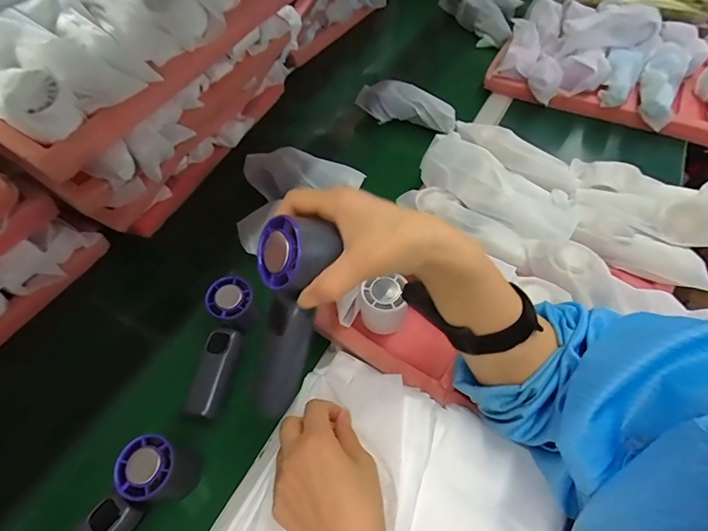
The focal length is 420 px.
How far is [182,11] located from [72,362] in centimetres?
54.1

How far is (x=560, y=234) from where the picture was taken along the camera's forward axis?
0.481m

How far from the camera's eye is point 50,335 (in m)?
0.650

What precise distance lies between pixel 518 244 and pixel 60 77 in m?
0.536

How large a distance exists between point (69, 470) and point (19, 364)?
17.4cm

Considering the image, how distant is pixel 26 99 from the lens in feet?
1.348

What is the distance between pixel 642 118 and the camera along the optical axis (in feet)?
2.351

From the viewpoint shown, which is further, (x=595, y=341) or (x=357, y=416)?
(x=357, y=416)

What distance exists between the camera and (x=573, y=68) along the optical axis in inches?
28.36

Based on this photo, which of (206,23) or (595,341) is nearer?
(595,341)

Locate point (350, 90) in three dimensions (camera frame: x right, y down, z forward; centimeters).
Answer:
(-1.0, -44.5, 105.5)

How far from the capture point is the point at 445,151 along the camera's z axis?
0.533m

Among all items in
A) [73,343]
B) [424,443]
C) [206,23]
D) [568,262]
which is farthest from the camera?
[73,343]

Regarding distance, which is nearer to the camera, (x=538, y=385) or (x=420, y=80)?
(x=538, y=385)

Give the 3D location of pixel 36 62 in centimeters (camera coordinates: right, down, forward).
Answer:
(-32.8, -21.0, 43.0)

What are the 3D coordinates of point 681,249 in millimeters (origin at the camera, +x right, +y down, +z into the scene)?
(386, -19, 491)

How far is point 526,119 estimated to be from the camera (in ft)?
2.687

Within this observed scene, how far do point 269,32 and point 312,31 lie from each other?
1.022 ft

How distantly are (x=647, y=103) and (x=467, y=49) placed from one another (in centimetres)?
44.7

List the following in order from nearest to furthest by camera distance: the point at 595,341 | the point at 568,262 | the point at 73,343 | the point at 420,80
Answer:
the point at 595,341
the point at 568,262
the point at 73,343
the point at 420,80

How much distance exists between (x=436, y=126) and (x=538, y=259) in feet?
1.093

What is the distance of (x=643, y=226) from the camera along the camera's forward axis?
505 millimetres

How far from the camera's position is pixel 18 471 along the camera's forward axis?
1.837ft
